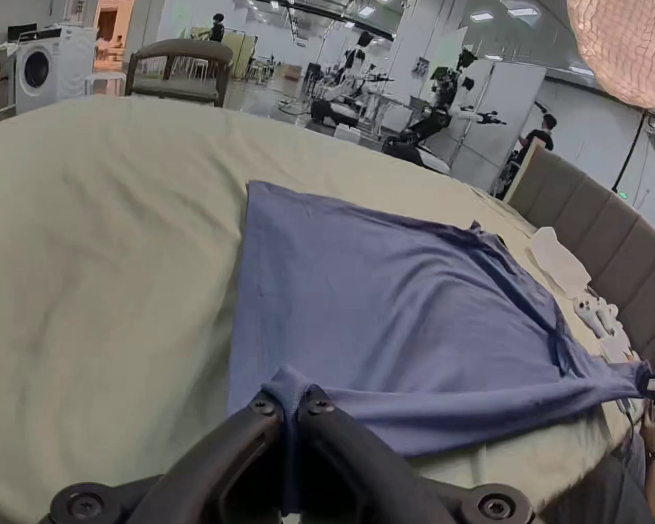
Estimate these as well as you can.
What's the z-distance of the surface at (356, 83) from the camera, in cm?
365 centimetres.
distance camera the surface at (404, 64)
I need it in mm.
I'd say 5029 millimetres.
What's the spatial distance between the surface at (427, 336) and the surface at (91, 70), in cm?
337 centimetres
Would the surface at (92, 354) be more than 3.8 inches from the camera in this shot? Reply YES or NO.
YES
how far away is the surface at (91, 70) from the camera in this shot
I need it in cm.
Close to 176 centimetres.
